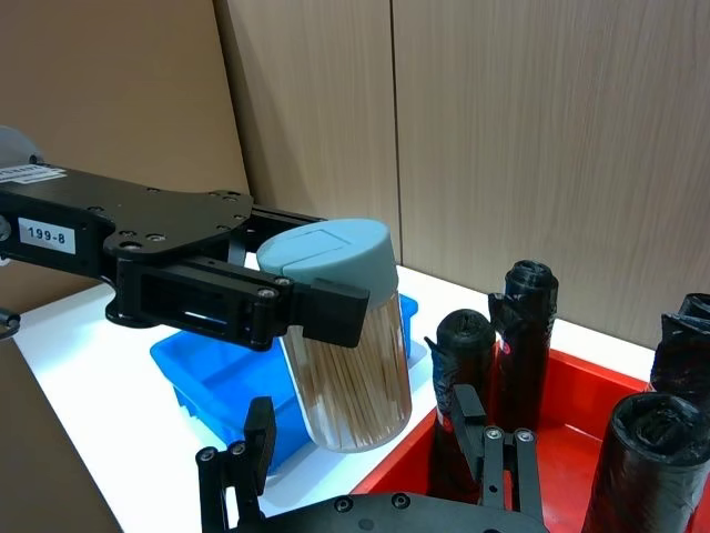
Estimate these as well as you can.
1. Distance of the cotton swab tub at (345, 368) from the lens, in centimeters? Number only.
15.2
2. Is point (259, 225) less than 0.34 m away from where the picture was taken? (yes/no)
yes
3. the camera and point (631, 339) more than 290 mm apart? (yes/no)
yes
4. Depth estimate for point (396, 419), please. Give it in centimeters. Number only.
16.7
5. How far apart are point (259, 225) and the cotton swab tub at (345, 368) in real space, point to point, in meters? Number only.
0.078
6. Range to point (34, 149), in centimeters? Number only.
18.1
